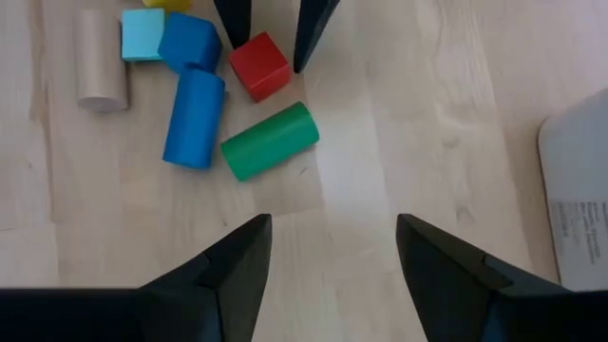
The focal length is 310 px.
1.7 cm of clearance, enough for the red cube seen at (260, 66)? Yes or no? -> No.
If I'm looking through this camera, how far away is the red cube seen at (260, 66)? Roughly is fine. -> About 21 cm.
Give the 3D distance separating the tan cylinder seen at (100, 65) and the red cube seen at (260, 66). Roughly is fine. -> 10 cm
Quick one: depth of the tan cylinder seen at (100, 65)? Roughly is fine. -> Close to 20 cm.
